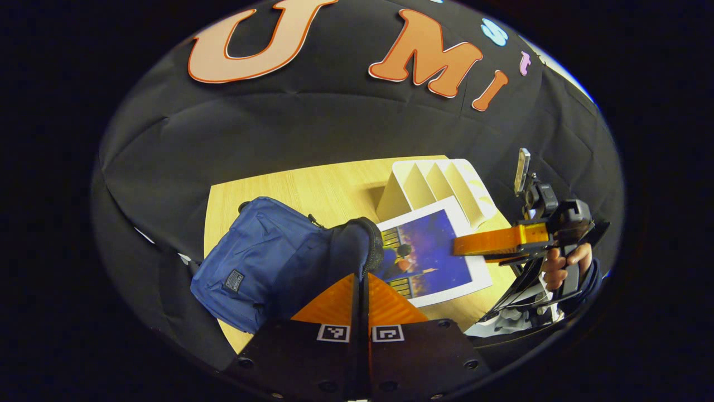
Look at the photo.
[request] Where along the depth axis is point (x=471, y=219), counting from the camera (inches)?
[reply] 18.7 in
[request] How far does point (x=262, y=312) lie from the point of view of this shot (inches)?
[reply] 9.6 in
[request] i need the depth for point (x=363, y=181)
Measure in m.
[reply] 0.630 m
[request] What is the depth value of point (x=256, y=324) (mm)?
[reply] 221 mm
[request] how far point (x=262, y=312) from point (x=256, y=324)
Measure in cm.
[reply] 3.3 cm
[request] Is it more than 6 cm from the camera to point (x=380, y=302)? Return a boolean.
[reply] true
